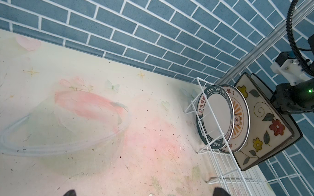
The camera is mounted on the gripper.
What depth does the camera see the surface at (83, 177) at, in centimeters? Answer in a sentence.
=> From the lens, the surface at (83, 177) is about 27cm away.
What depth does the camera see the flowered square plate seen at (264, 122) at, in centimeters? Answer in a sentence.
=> From the lens, the flowered square plate seen at (264, 122) is about 43cm away.
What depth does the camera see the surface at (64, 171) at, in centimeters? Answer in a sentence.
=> From the lens, the surface at (64, 171) is about 26cm away.
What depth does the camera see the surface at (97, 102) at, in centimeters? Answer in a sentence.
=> From the lens, the surface at (97, 102) is about 39cm away.
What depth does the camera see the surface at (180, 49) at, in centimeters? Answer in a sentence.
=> From the lens, the surface at (180, 49) is about 63cm away.
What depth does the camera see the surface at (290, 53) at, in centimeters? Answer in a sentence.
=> From the lens, the surface at (290, 53) is about 41cm away.
